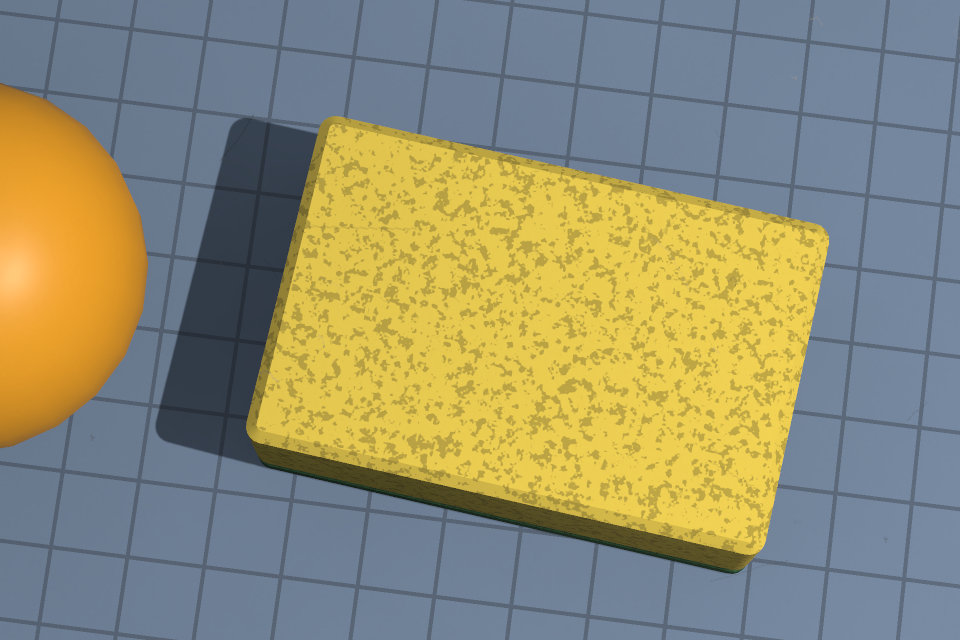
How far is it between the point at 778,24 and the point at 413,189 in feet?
0.296

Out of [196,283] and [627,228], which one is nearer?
[627,228]

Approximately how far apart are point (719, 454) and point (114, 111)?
0.140 metres

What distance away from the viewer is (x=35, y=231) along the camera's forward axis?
20.41 inches

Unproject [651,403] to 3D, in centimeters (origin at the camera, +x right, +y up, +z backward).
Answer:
(3.1, -1.5, -53.6)

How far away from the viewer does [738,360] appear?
0.538 metres

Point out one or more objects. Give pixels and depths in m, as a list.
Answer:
- sponge (537, 345): 0.538 m

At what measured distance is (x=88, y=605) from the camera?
566 millimetres

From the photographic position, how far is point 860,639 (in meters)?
0.566

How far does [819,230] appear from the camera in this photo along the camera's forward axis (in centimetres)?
54.3

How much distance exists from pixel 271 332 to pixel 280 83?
0.066 m

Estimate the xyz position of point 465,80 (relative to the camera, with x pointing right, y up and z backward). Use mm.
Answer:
(-3, 47, -585)

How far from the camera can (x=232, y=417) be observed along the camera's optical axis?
572 mm

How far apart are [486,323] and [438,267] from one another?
0.013 metres

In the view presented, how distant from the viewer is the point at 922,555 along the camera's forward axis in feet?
1.866

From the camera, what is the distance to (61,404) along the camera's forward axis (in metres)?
0.534
